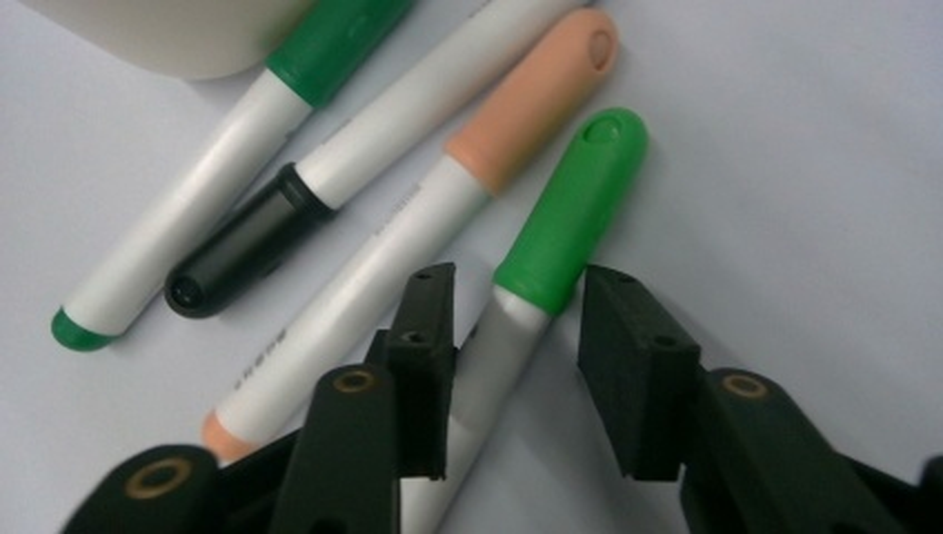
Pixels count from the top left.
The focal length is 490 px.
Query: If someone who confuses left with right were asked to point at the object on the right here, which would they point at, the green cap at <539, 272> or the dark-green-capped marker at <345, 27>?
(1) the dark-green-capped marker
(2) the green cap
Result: (1)
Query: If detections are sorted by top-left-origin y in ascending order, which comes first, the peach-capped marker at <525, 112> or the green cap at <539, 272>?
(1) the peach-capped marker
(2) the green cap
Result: (1)
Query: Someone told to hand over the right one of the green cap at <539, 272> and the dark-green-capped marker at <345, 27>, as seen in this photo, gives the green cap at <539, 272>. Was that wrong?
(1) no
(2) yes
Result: (1)
